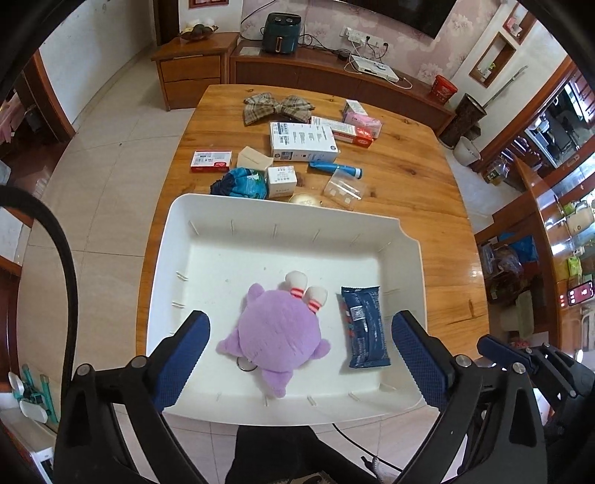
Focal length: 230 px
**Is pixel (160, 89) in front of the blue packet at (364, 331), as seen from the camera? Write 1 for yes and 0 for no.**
0

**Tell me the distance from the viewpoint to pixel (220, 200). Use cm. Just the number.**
23.8

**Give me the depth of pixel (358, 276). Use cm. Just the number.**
31.9

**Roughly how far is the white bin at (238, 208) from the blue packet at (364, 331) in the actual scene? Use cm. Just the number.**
21.3

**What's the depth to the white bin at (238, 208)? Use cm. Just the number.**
25.2

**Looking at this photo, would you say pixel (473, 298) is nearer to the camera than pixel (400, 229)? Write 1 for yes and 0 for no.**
0

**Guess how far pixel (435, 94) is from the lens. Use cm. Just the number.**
117.3

